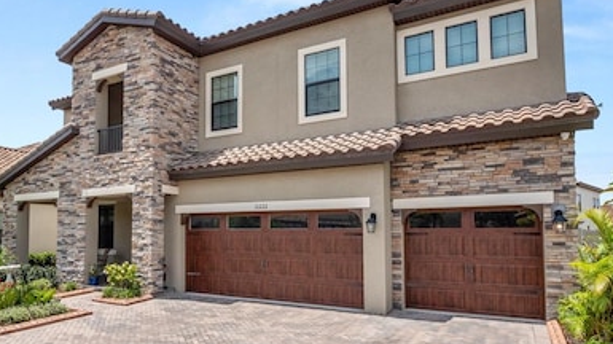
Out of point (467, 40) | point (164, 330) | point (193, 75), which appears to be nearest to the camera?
point (164, 330)

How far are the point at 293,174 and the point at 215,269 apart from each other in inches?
160

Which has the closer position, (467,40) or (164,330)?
(164,330)

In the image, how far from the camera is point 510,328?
9721mm

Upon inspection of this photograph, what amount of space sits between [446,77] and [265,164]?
5528mm

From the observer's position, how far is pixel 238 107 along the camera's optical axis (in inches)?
580

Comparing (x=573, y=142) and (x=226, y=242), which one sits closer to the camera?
(x=573, y=142)

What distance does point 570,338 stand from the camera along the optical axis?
874 cm

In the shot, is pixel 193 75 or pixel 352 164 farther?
pixel 193 75

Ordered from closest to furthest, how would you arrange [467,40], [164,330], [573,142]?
1. [164,330]
2. [573,142]
3. [467,40]

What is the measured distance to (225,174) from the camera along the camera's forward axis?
1289cm

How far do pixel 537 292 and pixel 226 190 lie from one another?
8.45 m

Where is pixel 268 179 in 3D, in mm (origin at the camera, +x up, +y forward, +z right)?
(-232, 12487, -1208)

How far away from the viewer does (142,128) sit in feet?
44.1

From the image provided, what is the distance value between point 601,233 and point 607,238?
22 centimetres

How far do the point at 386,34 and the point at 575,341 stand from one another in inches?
347

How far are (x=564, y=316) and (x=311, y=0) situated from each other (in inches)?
418

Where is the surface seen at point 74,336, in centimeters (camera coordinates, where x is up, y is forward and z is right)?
(-342, 779, -485)

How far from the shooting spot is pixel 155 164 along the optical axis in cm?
1322

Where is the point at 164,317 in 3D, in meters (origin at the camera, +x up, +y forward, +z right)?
(-3.64, 9.76, -3.55)

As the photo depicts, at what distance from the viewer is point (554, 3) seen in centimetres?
1206

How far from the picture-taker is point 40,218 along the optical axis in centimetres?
1813

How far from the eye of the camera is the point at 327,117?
13.4m
